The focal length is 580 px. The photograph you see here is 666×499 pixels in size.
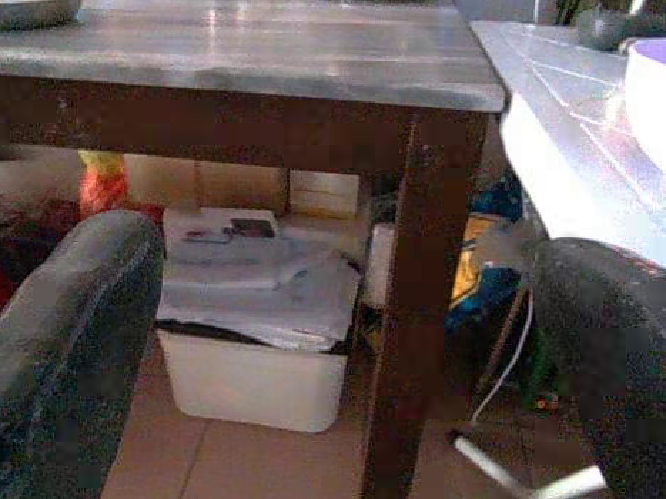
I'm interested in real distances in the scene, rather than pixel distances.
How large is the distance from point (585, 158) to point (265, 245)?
0.741 metres

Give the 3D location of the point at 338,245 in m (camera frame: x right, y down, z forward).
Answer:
(0.010, -0.007, 1.050)

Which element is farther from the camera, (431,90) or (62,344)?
(431,90)

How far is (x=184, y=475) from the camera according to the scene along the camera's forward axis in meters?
0.943

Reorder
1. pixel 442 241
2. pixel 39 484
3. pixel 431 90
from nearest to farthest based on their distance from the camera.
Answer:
pixel 39 484, pixel 431 90, pixel 442 241

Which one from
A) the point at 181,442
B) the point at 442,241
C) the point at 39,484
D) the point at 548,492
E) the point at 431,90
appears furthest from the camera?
the point at 181,442

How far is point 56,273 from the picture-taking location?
2.95 inches

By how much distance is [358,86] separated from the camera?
1.475ft

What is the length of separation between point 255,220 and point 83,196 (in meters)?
0.390

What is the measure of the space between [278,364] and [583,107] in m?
0.644

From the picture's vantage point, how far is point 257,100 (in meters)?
0.471

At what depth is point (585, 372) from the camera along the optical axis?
0.089m

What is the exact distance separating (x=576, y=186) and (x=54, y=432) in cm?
30.3

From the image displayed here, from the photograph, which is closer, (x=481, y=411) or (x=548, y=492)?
(x=548, y=492)

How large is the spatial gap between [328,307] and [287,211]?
9.98 inches

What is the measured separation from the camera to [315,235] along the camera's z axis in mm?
1055

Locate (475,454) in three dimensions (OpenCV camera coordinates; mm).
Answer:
(233, 334, 974)

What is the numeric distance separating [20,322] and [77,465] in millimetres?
18

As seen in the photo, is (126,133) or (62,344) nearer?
(62,344)

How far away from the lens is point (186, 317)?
91.2cm

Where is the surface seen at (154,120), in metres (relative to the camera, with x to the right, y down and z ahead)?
(-0.158, -0.114, 0.499)

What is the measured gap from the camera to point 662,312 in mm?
74

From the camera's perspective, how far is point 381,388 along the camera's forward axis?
2.145 ft
